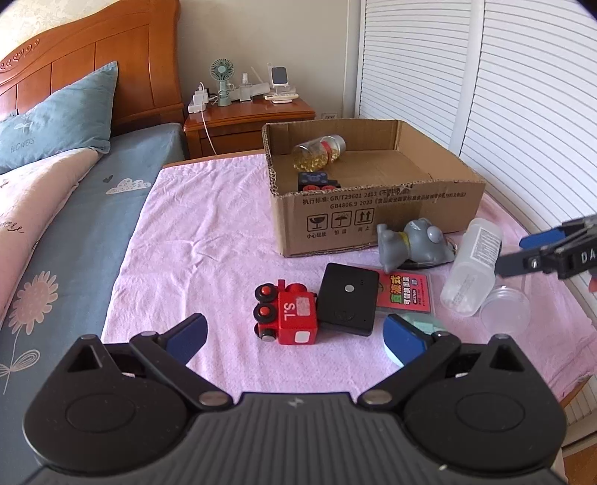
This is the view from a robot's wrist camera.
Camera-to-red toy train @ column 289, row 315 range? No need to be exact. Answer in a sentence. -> The camera is separated from the red toy train @ column 289, row 315 by 21 cm.
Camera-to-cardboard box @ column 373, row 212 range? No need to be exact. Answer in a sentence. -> The camera is separated from the cardboard box @ column 373, row 212 by 27 cm.
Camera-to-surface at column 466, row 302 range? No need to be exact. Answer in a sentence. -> The camera is separated from the surface at column 466, row 302 by 22 cm.
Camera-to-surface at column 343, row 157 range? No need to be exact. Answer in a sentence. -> The camera is separated from the surface at column 343, row 157 by 45 cm.
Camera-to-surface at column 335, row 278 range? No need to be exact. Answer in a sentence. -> The camera is separated from the surface at column 335, row 278 by 25 cm.
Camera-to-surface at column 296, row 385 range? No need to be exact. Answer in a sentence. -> The camera is separated from the surface at column 296, row 385 by 19 cm.
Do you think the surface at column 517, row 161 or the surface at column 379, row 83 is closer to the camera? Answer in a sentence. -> Of the surface at column 517, row 161 and the surface at column 379, row 83, the shallower in depth is the surface at column 517, row 161.
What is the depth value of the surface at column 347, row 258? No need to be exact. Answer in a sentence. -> From the lens, the surface at column 347, row 258 is about 29 cm away.
